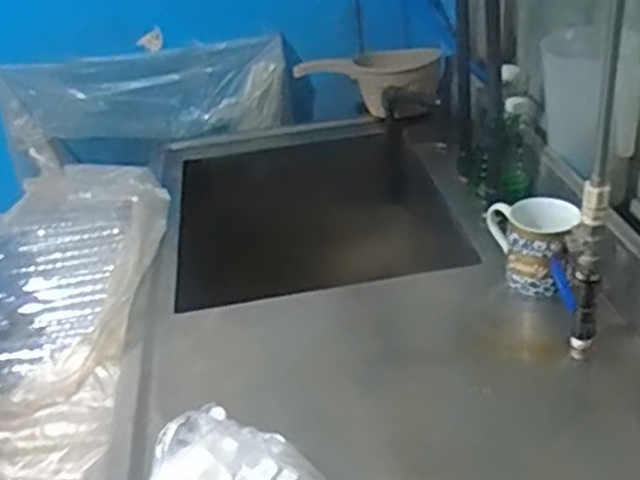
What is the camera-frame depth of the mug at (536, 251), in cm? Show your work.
Edge pixels: (532, 197), (532, 296)
True size parallel to the image plane ≈ 12.8 cm
Size in pixels = 296 - 197 = 99 px
Focal length ≈ 740 px
Depth = focal length × true size / size in pixels = 740 × 12.8 / 99 = 95.7 cm
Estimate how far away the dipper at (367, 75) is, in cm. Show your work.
Edge pixels: (293, 76), (442, 66)
True size parallel to the image plane ≈ 29.4 cm
Size in pixels = √((442 - 293)² + (76 - 66)²) = 149 px
Depth = focal length × true size / size in pixels = 740 × 29.4 / 149 = 146.0 cm
